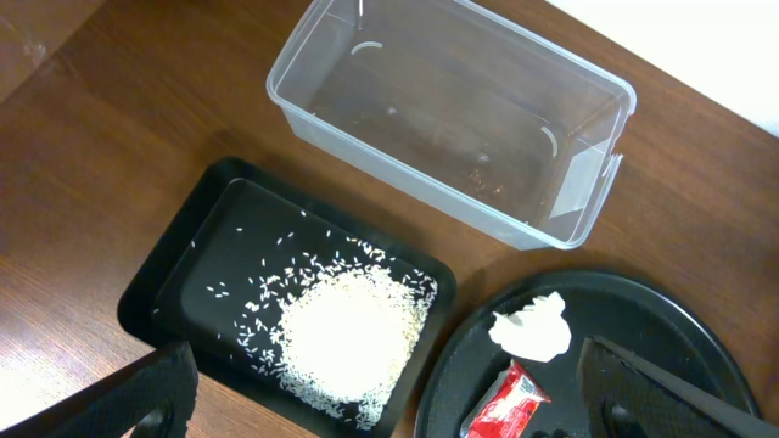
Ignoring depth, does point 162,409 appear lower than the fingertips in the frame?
Yes.
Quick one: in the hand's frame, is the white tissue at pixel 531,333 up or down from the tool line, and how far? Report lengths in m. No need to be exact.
0.19 m down.
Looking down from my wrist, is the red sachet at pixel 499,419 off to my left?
No.
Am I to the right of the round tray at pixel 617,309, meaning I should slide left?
No.
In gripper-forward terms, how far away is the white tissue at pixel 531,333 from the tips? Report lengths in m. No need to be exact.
0.22 m.
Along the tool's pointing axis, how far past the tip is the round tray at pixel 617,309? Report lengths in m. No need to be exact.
0.27 m.
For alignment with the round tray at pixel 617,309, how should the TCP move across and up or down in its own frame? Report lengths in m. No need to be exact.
0.25 m right; 0.21 m down.
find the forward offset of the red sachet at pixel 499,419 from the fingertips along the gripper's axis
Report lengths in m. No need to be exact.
0.19 m.
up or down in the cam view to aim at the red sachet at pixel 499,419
Down.
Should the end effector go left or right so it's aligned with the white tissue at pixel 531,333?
Right.
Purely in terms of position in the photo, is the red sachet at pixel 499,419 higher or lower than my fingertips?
Lower.
